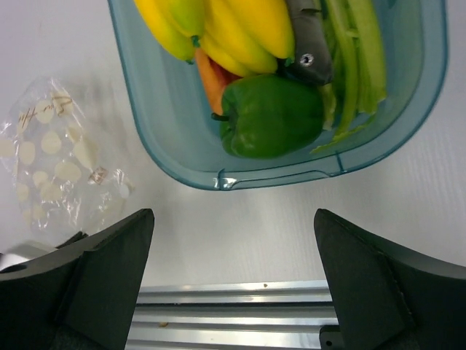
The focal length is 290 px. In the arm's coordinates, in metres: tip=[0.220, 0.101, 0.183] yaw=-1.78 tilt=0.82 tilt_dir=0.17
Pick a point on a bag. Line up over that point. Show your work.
Bag: at (51, 164)
Spot straight below the gripper: (276, 187)
Offset right in the picture ≈ -0.351 m
Offset up in the picture ≈ 0.008 m
Picture right, in the arm's axes = (cos(yaw), sin(yaw)) = (cos(-1.78), sin(-1.78)) = (-0.208, -0.978)
Picture up, in the arm's axes = (-sin(yaw), cos(yaw)) = (0.978, -0.208)
Move = offset right × picture right + offset up × picture up = -0.351 × (-0.208, -0.978) + 0.008 × (0.978, -0.208) = (0.081, 0.342) m
Target = tip + move = (0.220, 0.101) + (0.081, 0.342) = (0.301, 0.443) m
Length of the move = √(0.081² + 0.342²) = 0.351 m
Lined up already (within 0.02 m)? 0.351 ≥ 0.02, so no
